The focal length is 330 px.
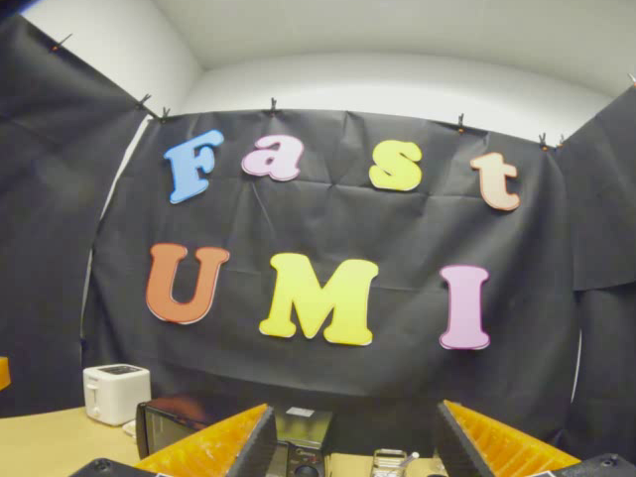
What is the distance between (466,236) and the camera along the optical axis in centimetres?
101.6

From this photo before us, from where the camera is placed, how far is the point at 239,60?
2036 millimetres

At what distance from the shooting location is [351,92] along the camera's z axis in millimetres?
1608

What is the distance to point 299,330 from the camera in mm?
934

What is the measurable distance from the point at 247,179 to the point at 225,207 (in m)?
0.15

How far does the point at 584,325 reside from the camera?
0.73 meters

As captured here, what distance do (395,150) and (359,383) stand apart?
98.4cm

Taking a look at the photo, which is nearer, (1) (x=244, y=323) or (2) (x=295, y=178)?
(1) (x=244, y=323)

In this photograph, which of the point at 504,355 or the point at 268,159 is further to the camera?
the point at 268,159

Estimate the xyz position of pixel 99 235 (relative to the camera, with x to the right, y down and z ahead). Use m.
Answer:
(-0.925, -0.057, 1.122)

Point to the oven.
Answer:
(269, 461)

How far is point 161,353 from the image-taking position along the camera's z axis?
92.0 cm

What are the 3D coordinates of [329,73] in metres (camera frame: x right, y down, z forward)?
(0.041, -1.159, 1.721)

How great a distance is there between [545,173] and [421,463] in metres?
1.31

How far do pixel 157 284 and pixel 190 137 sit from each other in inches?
29.99

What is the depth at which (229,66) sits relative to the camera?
1973 millimetres

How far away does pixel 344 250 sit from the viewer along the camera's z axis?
3.451 feet

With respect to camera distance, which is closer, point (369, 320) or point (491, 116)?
point (369, 320)
